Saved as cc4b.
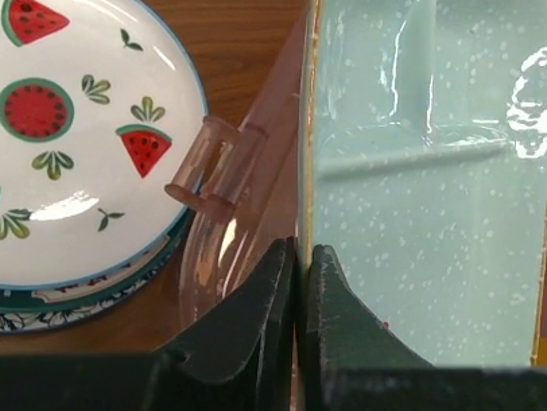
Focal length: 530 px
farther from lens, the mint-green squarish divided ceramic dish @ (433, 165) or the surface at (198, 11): the surface at (198, 11)
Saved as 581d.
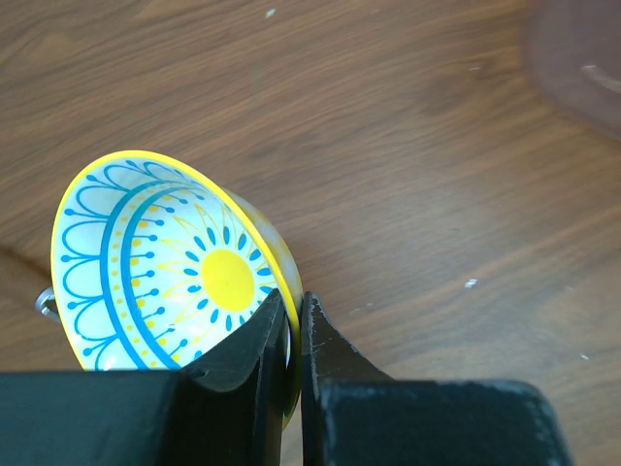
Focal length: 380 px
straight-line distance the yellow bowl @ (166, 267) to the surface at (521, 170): 25 cm
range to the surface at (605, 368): 25 cm
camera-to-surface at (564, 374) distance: 25 cm
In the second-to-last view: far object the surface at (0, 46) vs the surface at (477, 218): the surface at (0, 46)
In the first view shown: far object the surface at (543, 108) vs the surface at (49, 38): the surface at (49, 38)
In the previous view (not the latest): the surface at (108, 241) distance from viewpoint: 34 cm
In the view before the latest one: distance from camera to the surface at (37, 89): 33 cm
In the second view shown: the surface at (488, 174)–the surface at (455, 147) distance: 3 cm
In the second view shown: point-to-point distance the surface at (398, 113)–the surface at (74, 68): 28 cm
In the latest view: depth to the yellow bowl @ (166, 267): 18 cm
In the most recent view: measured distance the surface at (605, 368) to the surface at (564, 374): 3 cm
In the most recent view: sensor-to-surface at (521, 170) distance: 28 cm
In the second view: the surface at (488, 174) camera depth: 28 cm
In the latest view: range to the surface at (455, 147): 29 cm
